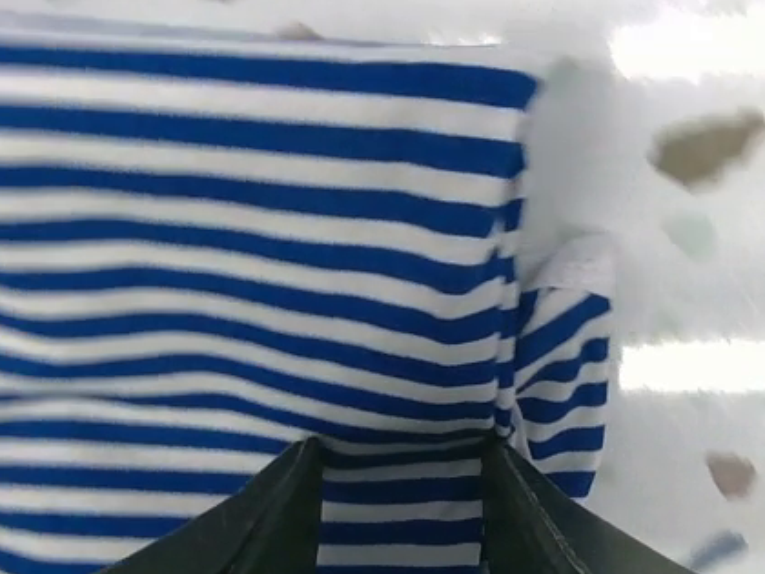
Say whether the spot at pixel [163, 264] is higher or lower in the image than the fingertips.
higher

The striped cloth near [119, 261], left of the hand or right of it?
left

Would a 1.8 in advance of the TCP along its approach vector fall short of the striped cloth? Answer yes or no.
no

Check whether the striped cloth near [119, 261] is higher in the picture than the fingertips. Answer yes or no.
yes

